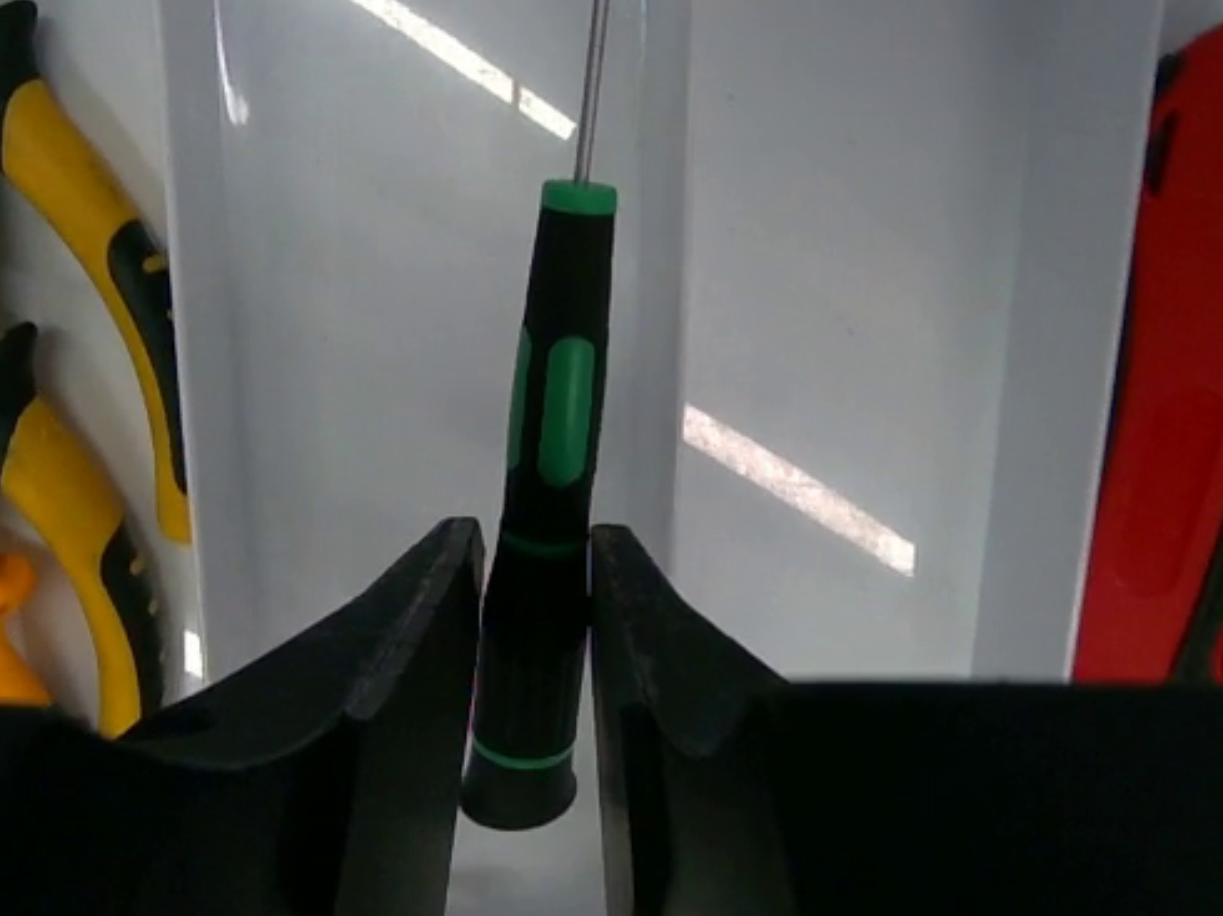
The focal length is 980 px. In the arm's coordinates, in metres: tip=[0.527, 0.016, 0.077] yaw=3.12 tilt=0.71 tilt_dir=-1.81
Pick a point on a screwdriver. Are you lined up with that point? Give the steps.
Screwdriver: pixel (517, 784)
Spot straight below the gripper: (530, 543)
Offset right in the image ≈ -0.003 m
Offset up in the image ≈ -0.033 m
Image right, in the arm's axes = (cos(yaw), sin(yaw)) = (cos(3.12), sin(3.12)) = (-1.000, 0.022)
Image up, in the arm's axes = (-sin(yaw), cos(yaw)) = (-0.022, -1.000)
Move = offset right × image right + offset up × image up = -0.003 × (-1.000, 0.022) + (-0.033) × (-0.022, -1.000) = (0.004, 0.033) m
New position = tip + move = (0.527, 0.016) + (0.004, 0.033) = (0.531, 0.049) m
Distance to move = √(0.004² + 0.033²) = 0.033 m
Lined up (within 0.02 m)? 0.033 ≥ 0.02, so no
